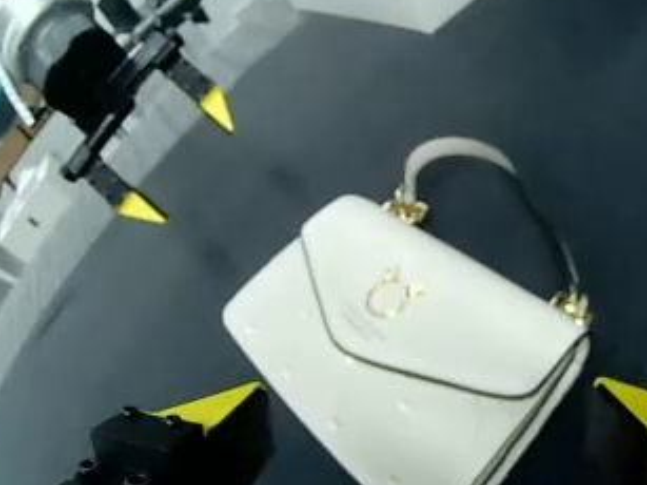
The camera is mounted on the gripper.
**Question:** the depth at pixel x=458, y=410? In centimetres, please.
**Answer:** Roughly 19.2 centimetres.

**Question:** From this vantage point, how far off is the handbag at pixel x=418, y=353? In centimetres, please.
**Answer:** Roughly 21.8 centimetres.

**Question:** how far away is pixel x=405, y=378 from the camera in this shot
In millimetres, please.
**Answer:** Roughly 215 millimetres.

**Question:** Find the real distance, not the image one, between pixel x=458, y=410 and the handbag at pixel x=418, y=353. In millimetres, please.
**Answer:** Roughly 37 millimetres.

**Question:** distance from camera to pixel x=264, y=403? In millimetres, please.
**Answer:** Roughly 105 millimetres.

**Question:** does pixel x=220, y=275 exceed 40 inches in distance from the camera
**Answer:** No.

